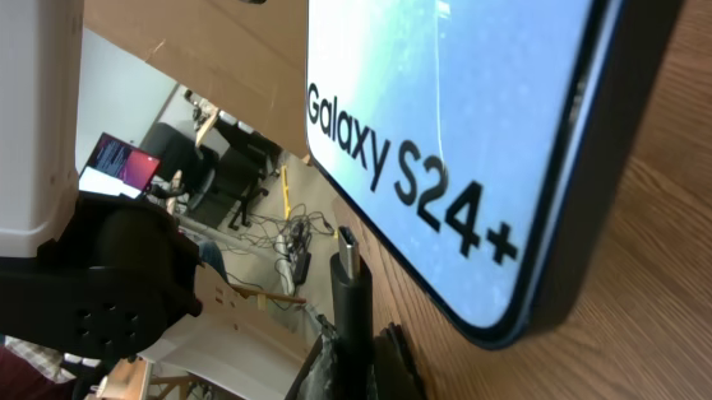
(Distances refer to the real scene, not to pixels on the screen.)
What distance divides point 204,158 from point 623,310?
283.0cm

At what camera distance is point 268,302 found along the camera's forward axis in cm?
239.5

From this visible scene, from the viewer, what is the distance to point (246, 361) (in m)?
0.30

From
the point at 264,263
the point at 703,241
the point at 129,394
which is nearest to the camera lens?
the point at 703,241

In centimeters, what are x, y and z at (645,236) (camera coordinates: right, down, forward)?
(28.5, 3.6, 39.7)

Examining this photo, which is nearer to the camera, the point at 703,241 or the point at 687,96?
the point at 703,241

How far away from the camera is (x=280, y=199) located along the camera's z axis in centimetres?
295.2

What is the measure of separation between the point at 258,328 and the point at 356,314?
25.4 centimetres

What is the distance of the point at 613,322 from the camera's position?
1.258 feet

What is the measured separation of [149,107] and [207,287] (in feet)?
10.14

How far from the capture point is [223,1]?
65.1cm

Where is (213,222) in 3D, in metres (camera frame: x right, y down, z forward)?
(-1.097, 0.173, 3.218)

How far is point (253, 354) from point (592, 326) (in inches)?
12.64

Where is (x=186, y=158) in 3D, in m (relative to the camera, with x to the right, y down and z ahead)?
(-1.116, -0.274, 2.758)

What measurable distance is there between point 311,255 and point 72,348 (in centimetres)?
205.5

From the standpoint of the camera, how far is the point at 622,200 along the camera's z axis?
42.9cm

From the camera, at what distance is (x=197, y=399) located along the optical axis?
2.30 meters

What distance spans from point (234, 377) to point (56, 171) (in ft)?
0.59

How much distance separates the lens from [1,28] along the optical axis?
0.17m

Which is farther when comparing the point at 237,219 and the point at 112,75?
the point at 237,219

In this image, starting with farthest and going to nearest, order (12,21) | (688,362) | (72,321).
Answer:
(688,362)
(72,321)
(12,21)

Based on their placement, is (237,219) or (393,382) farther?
(237,219)

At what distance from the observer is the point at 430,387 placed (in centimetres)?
51.0
